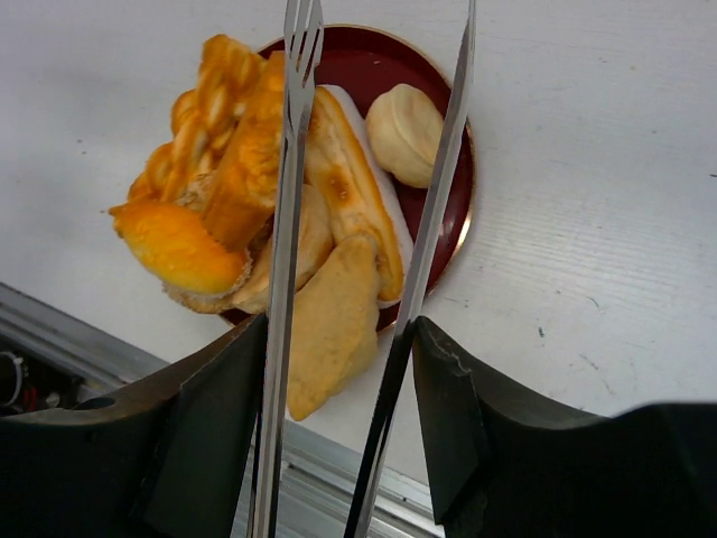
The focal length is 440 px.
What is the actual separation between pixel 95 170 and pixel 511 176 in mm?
484

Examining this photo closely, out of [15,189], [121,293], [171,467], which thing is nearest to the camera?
[171,467]

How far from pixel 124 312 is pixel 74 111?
27.4cm

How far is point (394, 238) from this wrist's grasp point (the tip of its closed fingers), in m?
0.213

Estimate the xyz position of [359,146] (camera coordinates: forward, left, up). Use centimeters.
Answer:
(36.5, 0.0, 10.7)

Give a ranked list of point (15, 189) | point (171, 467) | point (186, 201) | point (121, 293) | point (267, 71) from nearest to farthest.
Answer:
point (171, 467) → point (267, 71) → point (186, 201) → point (121, 293) → point (15, 189)

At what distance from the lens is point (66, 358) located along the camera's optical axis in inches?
21.14

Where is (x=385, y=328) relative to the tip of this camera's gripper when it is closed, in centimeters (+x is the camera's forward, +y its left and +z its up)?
(21.8, -2.9, -2.8)

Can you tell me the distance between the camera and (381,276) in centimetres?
35.6

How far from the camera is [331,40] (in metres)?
0.416

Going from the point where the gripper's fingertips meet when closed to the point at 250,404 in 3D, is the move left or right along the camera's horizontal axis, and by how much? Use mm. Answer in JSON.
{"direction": "left", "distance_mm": 24}

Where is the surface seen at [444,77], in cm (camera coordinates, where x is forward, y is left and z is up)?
(36.3, -7.1, 16.4)

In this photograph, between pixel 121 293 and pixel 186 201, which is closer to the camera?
pixel 186 201

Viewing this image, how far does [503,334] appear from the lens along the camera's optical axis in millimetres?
359

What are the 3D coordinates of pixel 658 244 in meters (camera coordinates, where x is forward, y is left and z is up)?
(0.325, -0.224, 0.023)

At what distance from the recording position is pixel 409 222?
38.9 centimetres

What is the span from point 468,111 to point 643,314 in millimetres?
215

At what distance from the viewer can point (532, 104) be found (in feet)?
1.190

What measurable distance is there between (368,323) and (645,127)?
0.854ft

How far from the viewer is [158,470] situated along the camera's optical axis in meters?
0.066

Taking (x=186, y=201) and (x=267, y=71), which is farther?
(x=186, y=201)

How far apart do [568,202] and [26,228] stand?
0.647m

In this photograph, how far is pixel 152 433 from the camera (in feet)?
0.212

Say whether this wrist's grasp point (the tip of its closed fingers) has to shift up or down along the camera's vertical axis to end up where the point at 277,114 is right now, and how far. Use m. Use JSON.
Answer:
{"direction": "up", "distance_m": 0.124}

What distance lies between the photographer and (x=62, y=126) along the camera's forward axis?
0.561 metres

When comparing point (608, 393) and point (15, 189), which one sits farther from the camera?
point (15, 189)

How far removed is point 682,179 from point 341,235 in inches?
10.27
